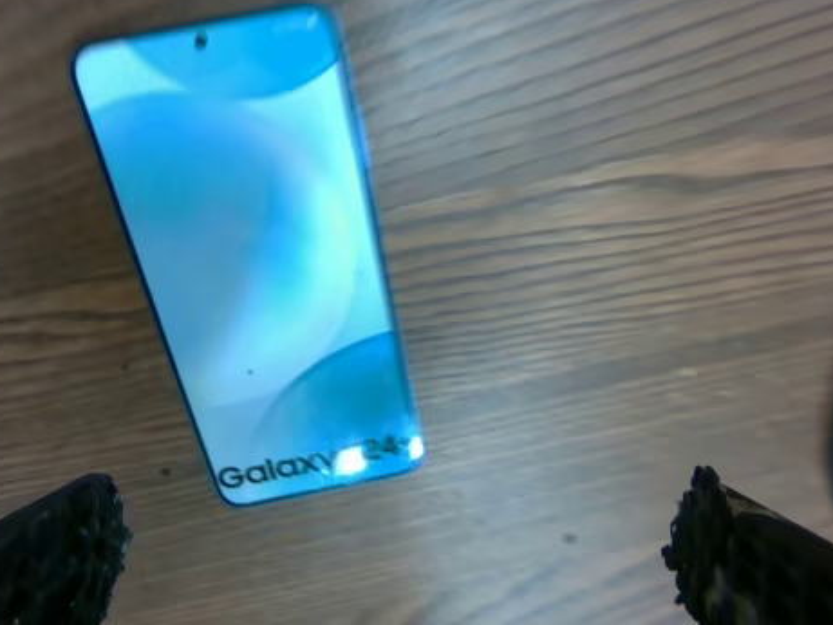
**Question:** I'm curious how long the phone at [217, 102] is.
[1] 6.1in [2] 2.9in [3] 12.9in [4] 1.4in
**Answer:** [1] 6.1in

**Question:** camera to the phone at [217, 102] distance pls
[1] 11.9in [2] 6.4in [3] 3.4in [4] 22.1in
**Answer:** [2] 6.4in

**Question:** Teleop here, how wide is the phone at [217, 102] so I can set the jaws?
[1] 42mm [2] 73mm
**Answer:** [2] 73mm

